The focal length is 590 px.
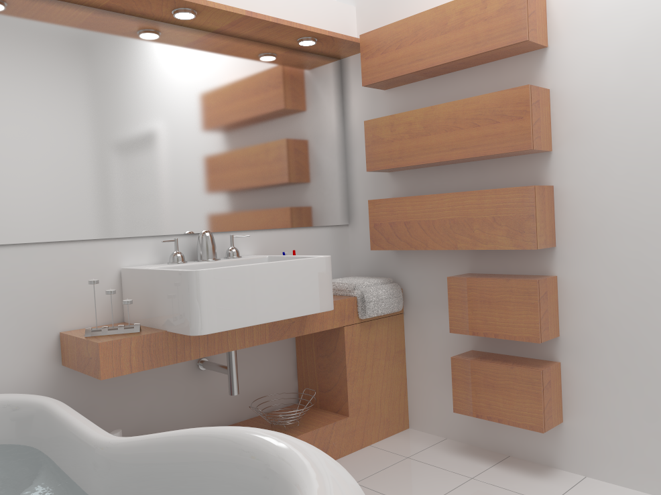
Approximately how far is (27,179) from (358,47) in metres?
1.67

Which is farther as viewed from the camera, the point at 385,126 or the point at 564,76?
the point at 385,126

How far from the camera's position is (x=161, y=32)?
2466 millimetres

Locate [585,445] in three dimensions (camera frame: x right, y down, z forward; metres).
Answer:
(1.00, 0.78, 2.34)

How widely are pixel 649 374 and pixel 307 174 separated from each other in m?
1.75

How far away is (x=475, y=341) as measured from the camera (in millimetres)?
2679

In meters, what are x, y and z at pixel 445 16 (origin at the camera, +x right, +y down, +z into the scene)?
(0.48, -0.97, 2.49)

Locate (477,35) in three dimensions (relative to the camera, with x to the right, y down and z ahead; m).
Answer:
(0.59, -0.85, 2.38)

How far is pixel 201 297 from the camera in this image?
1.98 m

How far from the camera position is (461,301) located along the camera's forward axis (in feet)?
8.28

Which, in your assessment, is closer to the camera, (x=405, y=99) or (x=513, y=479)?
(x=513, y=479)

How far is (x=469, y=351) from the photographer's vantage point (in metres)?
2.66

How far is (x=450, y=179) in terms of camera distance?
2.72 meters

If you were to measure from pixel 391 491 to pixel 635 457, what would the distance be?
92 centimetres

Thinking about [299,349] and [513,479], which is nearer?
[513,479]

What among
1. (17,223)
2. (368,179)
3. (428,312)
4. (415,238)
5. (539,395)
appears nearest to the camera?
(17,223)

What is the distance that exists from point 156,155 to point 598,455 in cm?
212

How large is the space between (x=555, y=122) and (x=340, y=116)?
1195 mm

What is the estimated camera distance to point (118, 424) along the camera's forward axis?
2341 millimetres

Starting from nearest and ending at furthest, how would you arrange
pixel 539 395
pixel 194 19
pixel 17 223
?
pixel 17 223 → pixel 539 395 → pixel 194 19

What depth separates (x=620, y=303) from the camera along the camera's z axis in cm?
221

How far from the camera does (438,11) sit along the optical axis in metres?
2.51

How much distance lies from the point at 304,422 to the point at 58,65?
5.79 ft
